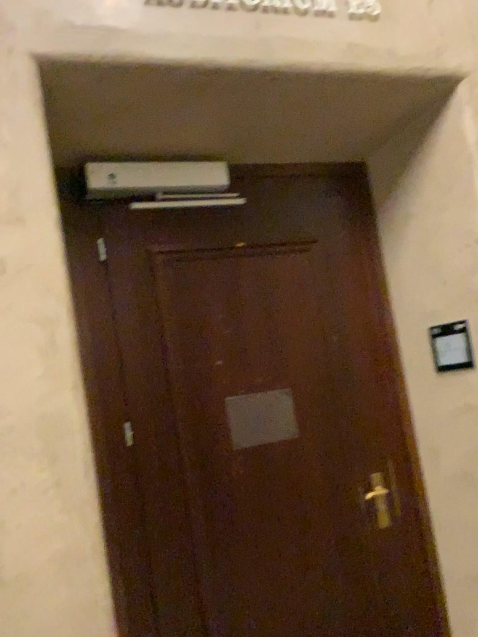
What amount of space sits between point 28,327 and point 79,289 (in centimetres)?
70

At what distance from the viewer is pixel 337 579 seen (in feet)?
9.47

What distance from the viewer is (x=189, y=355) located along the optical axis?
2811 mm

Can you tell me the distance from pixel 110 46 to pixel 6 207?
2.13 ft

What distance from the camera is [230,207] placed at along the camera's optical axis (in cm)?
298

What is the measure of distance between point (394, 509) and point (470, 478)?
1.25 ft

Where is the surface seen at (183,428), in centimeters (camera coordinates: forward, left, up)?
(275, 23, -45)

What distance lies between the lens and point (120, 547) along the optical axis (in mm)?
2617

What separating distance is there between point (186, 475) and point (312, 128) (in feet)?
5.04

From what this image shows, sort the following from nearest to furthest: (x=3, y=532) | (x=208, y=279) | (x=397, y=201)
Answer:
(x=3, y=532)
(x=208, y=279)
(x=397, y=201)

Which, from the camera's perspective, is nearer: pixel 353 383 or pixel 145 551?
pixel 145 551

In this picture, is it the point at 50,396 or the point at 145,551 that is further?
the point at 145,551

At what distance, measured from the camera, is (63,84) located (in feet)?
7.50

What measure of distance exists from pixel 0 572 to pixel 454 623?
2076mm

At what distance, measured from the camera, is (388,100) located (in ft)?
9.21

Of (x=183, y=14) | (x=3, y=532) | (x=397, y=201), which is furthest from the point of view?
(x=397, y=201)

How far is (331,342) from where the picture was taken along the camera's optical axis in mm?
3041

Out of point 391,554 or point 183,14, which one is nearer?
point 183,14

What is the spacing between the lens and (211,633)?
2.66m

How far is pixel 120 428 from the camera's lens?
269 centimetres

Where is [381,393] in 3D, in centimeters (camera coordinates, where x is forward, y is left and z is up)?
(311, -66, -35)

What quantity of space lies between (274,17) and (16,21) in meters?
0.90

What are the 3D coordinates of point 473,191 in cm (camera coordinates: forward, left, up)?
(276, -96, 52)
